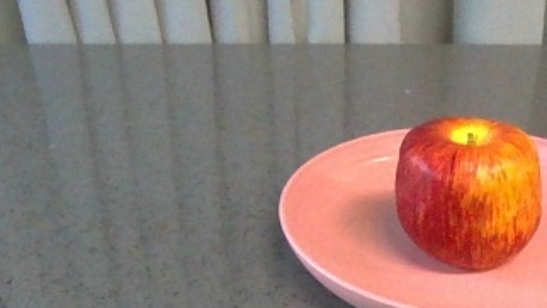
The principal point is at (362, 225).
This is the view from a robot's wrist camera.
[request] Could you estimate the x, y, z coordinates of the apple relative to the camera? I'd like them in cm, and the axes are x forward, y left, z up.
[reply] (29.8, -4.6, 1.9)
